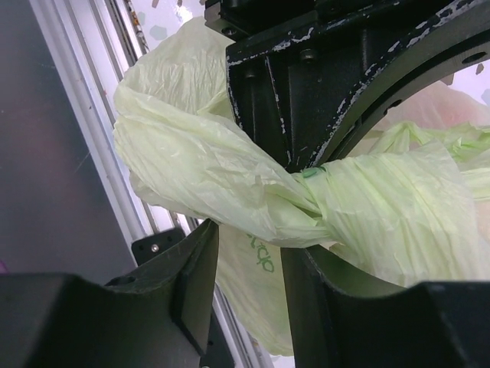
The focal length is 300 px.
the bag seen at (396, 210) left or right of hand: right
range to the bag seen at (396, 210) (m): 0.105
